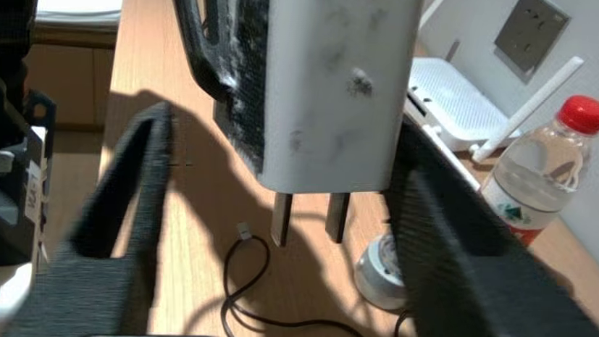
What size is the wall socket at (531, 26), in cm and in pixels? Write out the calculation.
Actual size ≈ 9.5 cm
Edges: (510, 58), (549, 2)
Size in pixels = √((549 − 510)² + (58 − 2)²) = 68 px
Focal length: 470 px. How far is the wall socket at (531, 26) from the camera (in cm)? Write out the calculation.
Distance = focal length × actual size ÷ size in pixels = 470 × 9.5 ÷ 68 = 65.7 cm
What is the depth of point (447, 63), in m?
0.786
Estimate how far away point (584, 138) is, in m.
0.380
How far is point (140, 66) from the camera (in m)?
0.693
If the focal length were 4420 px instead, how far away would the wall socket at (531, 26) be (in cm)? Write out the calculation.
Distance = focal length × actual size ÷ size in pixels = 4420 × 9.5 ÷ 68 = 617.5 cm
